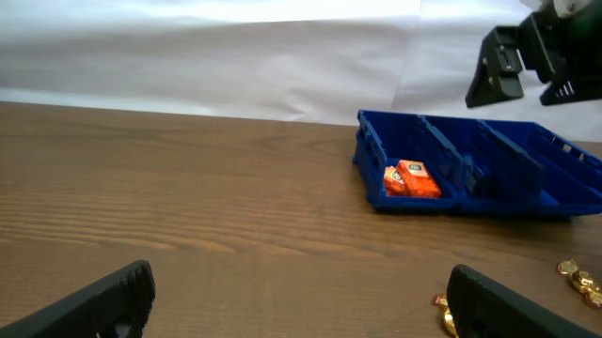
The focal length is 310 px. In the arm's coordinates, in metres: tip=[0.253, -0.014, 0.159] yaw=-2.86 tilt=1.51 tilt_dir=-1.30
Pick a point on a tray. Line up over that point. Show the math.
Tray: pixel (424, 203)
Going straight down, the gripper lands: below the image
Gap right in the image ≈ 0.158 m
Gap up in the image ≈ 0.246 m
Image right, in the arm's axes = (cos(yaw), sin(yaw)) = (cos(-2.86), sin(-2.86)) = (-0.961, -0.278)
Image up, in the arm's axes = (-sin(yaw), cos(yaw)) = (0.278, -0.961)
Move = gap right · image right + gap up · image up = 0.158 · (-0.961, -0.278) + 0.246 · (0.278, -0.961) = (-0.083, -0.280) m
New position = tip + move = (0.253, -0.014) + (-0.083, -0.280) = (0.170, -0.294) m
Distance to move = √((-0.083)² + (-0.280)²) = 0.292 m
Lined up before the move (within 0.02 m)? 0.292 ≥ 0.02, so no
